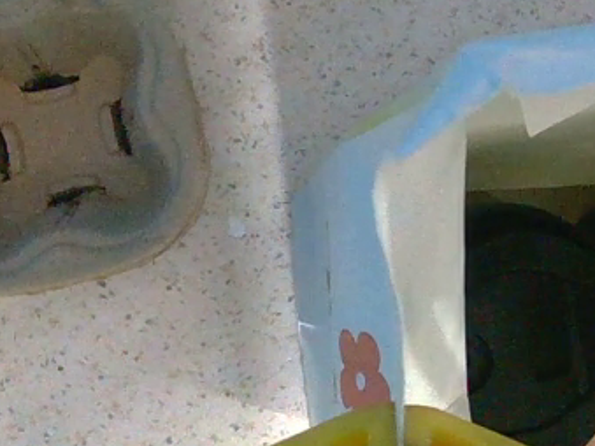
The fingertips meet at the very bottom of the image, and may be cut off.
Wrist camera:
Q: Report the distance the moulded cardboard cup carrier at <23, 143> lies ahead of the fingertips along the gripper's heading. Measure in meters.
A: Around 0.173 m
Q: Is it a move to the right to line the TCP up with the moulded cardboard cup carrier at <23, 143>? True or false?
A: False
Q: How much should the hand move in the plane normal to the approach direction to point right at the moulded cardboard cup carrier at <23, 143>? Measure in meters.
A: Left by 0.146 m, then down by 0.029 m
